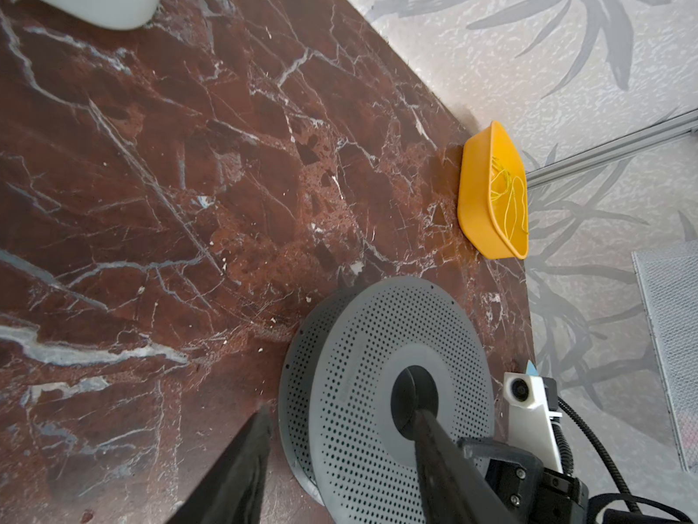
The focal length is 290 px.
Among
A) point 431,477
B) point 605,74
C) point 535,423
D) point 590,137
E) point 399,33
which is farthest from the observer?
point 590,137

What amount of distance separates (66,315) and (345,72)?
385 mm

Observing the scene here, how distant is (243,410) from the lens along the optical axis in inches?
9.08

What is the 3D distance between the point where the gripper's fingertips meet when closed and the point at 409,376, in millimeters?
163

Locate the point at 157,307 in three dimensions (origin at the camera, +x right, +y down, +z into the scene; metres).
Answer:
(-0.135, 0.030, 0.204)

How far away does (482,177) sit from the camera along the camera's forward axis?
513 mm

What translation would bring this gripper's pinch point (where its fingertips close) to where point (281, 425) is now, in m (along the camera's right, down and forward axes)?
(-0.053, 0.075, 0.146)

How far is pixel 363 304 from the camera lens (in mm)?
217

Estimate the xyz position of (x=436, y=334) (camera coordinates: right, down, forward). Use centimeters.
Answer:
(8.0, 6.2, 27.1)

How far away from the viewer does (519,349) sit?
2.057ft

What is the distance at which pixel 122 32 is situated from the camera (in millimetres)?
219

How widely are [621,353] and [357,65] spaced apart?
745mm

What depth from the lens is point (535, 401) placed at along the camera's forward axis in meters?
0.302

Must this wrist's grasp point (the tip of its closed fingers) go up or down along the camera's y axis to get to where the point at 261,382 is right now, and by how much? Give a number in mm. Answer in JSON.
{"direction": "down", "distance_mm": 43}

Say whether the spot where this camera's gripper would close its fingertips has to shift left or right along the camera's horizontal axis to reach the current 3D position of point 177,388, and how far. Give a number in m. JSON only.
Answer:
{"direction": "left", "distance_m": 0.117}

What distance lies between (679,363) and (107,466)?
0.774 metres

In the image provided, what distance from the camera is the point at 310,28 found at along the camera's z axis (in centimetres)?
36.3

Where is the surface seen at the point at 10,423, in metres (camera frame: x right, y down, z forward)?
(-0.179, 0.080, 0.150)

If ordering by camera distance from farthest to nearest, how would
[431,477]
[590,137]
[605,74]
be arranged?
[590,137], [605,74], [431,477]

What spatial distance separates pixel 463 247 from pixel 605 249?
421 millimetres

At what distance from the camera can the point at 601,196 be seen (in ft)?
2.376

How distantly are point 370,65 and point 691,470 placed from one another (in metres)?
0.750

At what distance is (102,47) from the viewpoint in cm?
20.8

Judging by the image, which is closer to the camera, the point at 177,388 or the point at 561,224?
the point at 177,388

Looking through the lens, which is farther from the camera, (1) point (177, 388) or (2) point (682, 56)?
(2) point (682, 56)

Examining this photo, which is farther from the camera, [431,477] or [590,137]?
[590,137]

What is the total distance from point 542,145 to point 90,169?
0.879 m
